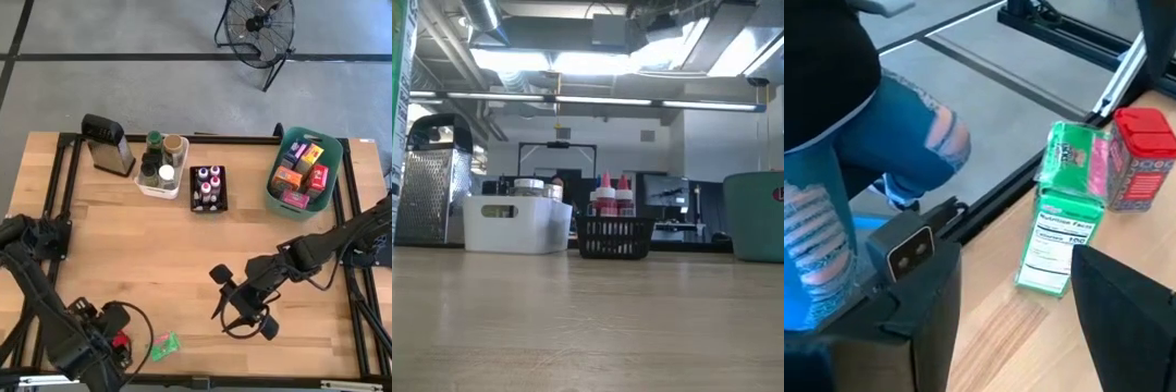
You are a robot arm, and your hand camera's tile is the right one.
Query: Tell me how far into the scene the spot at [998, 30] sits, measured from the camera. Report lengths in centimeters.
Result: 240.8
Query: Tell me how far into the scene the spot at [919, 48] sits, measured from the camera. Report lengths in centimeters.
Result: 224.1
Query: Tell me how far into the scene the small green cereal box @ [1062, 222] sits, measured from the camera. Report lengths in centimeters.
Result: 23.8
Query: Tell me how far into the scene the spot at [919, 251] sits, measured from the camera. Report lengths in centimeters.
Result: 30.0
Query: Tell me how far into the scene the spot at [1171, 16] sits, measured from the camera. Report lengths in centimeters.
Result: 24.3
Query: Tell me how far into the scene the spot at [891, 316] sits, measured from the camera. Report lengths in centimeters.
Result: 6.5
